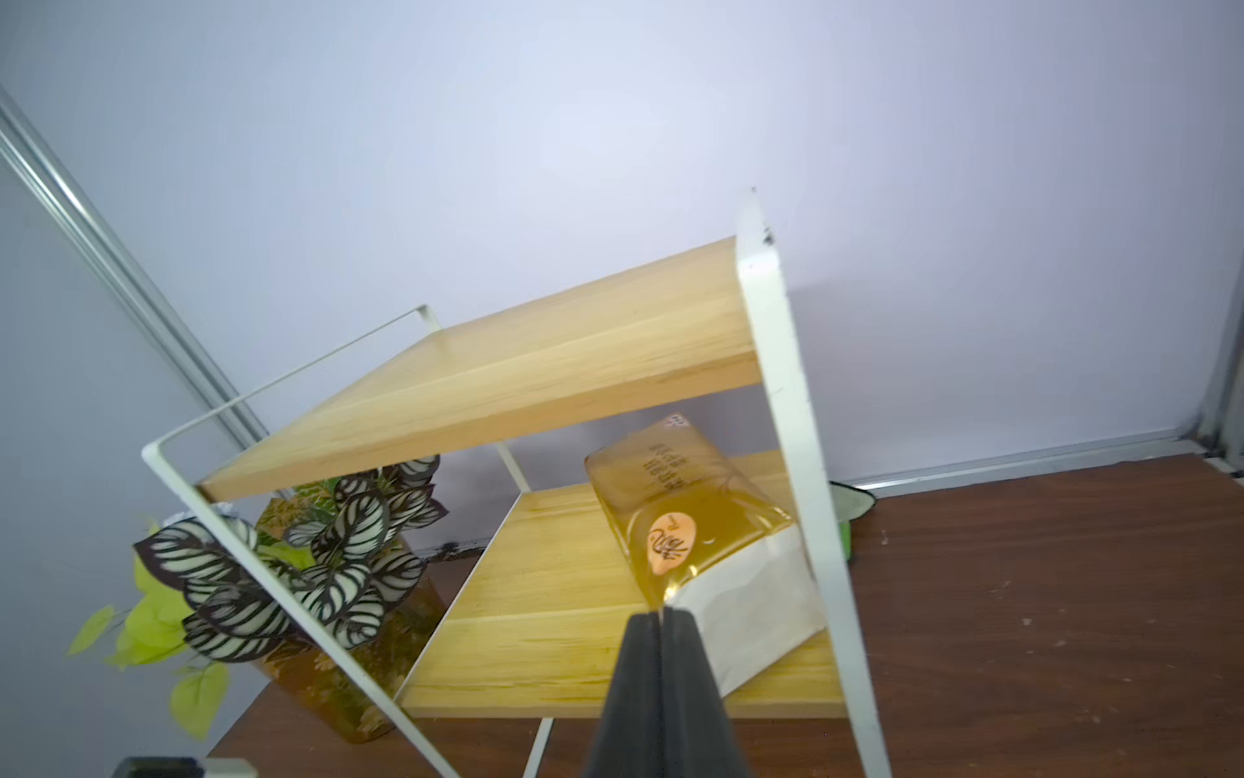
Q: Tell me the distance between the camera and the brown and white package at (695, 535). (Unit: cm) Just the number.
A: 21.2
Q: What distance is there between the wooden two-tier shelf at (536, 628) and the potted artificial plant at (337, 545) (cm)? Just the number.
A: 19.0
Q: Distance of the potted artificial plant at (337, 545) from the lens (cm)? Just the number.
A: 35.4
